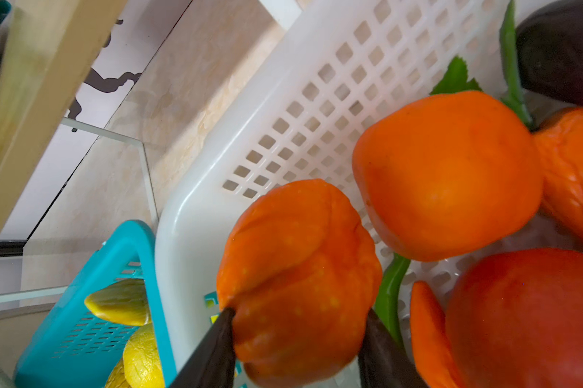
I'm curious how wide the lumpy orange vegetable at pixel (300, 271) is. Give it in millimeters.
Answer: Close to 59 millimeters.
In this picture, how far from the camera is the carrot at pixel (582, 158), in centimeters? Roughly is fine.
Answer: Close to 10 centimeters.
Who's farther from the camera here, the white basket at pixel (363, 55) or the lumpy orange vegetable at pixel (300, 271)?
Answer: That's the white basket.
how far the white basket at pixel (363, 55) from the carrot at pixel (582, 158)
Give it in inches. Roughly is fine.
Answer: Somewhere around 4 inches.
